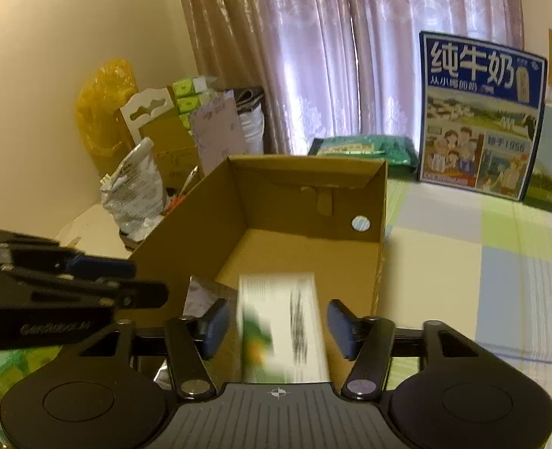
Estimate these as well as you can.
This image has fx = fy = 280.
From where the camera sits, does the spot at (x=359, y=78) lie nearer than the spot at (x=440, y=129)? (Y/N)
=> N
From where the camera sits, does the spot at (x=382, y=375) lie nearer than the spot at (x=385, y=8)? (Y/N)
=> Y
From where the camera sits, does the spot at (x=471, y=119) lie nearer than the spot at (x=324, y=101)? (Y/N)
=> Y
